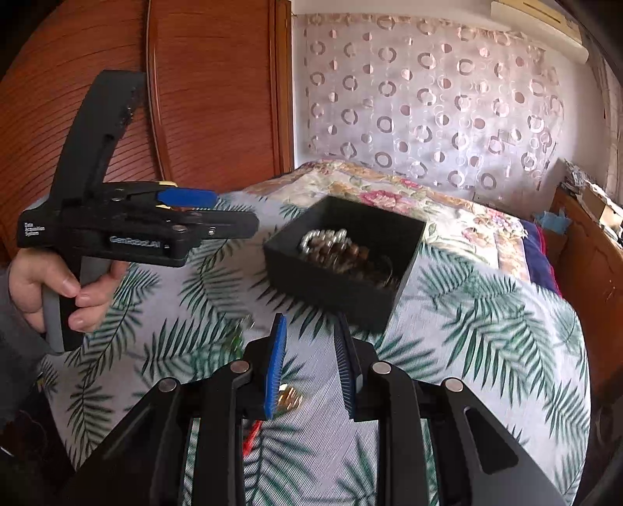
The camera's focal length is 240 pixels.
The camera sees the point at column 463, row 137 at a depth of 55.2 in.
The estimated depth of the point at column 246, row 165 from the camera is 44.7 in.
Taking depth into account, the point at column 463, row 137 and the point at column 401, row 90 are 24.1 in apart.
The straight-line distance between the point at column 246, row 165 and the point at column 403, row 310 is 45.1 in.
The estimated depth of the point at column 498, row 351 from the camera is 6.7 in.
